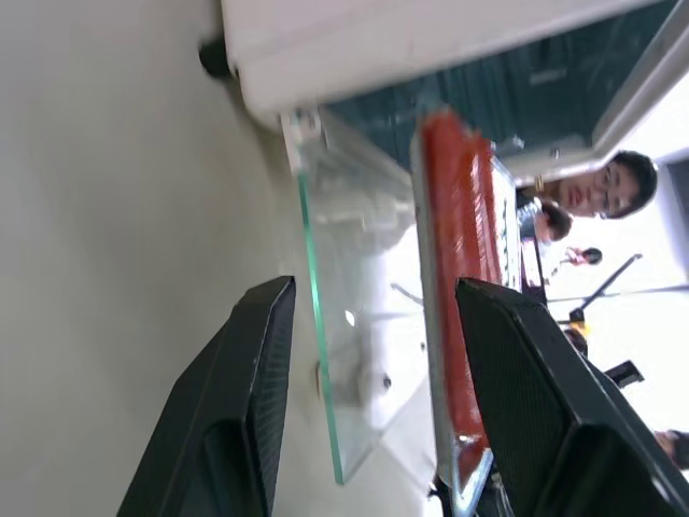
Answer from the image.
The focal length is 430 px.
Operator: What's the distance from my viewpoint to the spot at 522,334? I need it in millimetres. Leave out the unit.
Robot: 69
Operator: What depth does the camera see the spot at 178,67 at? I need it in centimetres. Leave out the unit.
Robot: 14.6
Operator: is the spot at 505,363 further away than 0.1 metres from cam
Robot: no
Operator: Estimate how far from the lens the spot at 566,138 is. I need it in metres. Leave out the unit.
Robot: 0.374
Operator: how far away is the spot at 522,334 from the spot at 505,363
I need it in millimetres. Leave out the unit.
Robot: 7
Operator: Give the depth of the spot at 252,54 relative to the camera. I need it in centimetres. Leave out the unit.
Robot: 16.8
